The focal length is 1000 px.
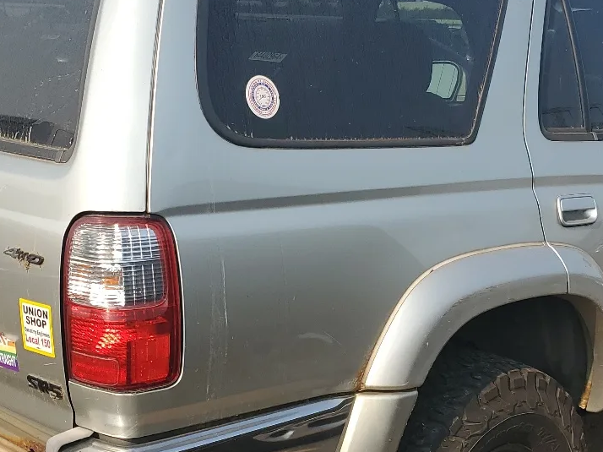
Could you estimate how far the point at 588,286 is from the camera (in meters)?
2.68

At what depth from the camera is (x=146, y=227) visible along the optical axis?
189cm

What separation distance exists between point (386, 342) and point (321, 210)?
342 mm

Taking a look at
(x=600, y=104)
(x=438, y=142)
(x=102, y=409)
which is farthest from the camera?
(x=600, y=104)

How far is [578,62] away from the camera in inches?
114

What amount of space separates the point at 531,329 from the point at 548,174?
1.55 feet

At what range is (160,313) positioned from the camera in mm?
1901

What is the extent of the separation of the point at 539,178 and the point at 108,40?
1.23 m

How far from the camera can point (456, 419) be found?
2.40 m

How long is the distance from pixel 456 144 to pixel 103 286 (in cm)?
101

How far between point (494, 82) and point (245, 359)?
3.53 ft

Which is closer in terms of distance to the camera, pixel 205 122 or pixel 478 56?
pixel 205 122

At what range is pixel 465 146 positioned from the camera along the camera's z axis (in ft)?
8.15

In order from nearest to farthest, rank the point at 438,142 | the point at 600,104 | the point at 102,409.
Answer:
the point at 102,409 → the point at 438,142 → the point at 600,104

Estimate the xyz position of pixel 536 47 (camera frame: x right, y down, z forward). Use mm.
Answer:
(645, -487, 2748)

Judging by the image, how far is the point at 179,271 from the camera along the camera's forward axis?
75.2 inches

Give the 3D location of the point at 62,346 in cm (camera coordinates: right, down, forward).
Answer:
(-47, 24, 194)

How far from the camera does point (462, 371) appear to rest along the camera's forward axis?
2.51 m

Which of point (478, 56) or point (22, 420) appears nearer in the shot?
point (22, 420)

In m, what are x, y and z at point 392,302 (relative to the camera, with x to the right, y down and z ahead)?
(0.21, 0.17, 2.25)

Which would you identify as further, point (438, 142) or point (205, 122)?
point (438, 142)

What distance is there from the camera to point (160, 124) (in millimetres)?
1934

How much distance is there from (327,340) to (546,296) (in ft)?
2.63
